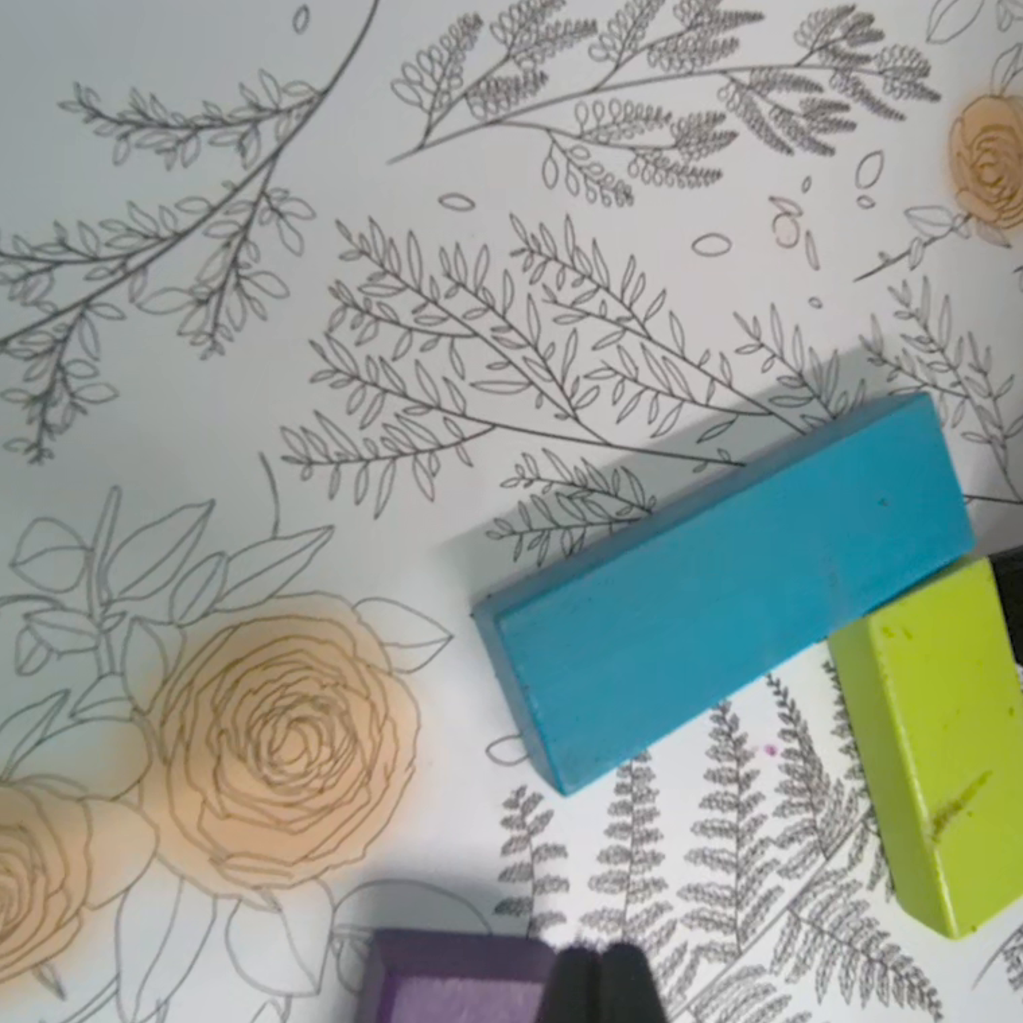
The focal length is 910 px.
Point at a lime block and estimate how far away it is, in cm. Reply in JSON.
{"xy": [950, 761], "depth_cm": 16.5}
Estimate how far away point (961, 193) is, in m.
0.187
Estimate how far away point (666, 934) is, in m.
0.159
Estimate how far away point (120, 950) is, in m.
0.127
